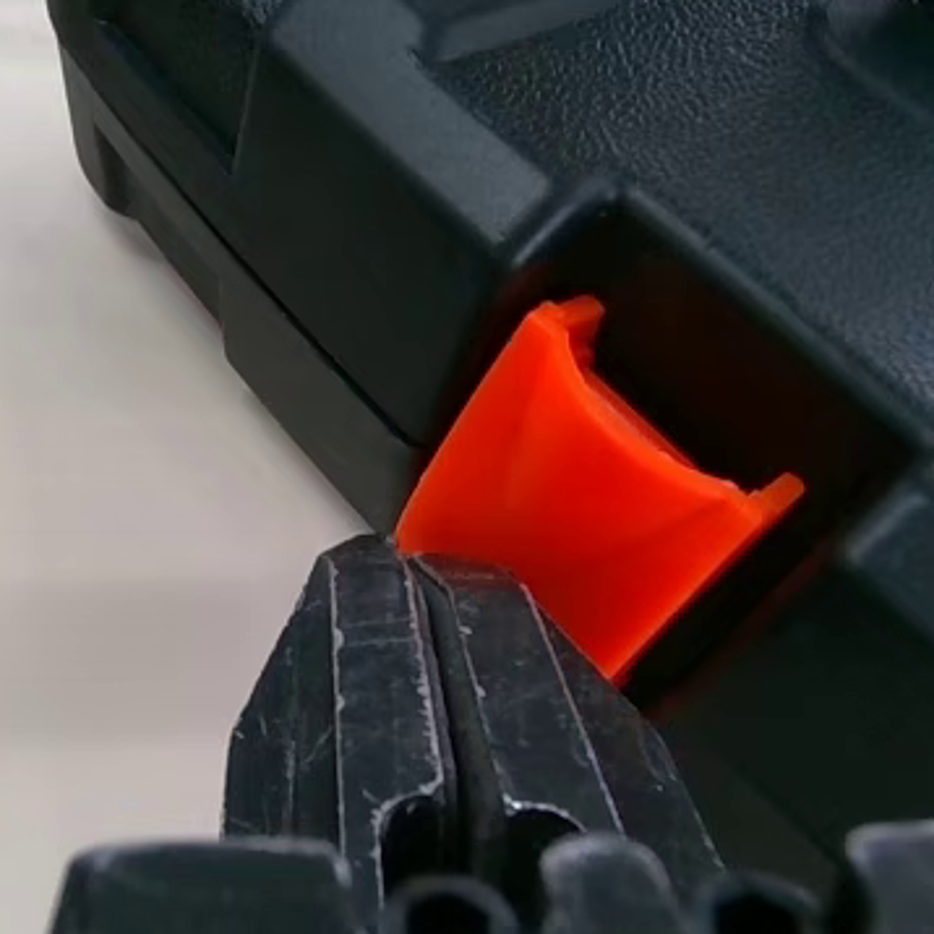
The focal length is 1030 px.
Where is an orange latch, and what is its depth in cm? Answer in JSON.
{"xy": [583, 504], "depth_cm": 8.6}
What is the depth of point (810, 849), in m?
0.089
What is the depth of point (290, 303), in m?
0.115
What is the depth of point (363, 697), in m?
0.069
